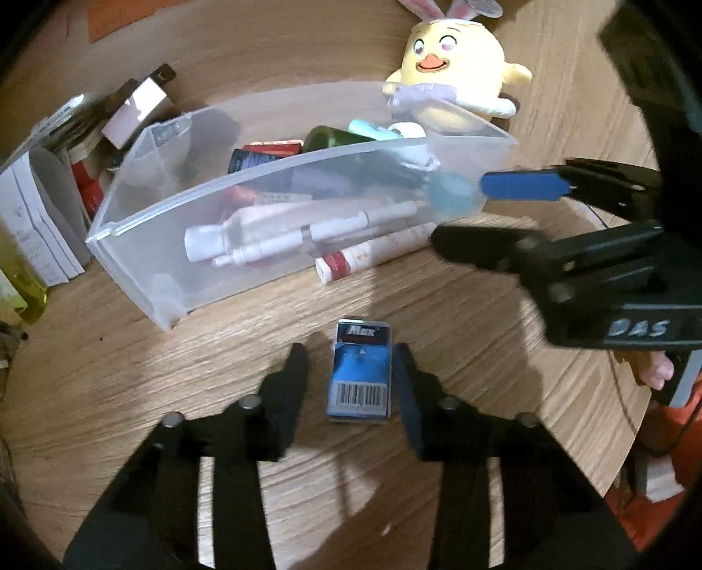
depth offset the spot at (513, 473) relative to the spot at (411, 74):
-21 cm
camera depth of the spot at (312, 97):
21 cm
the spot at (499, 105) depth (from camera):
22 cm
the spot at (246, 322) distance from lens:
14 cm
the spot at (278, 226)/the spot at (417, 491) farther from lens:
the spot at (278, 226)
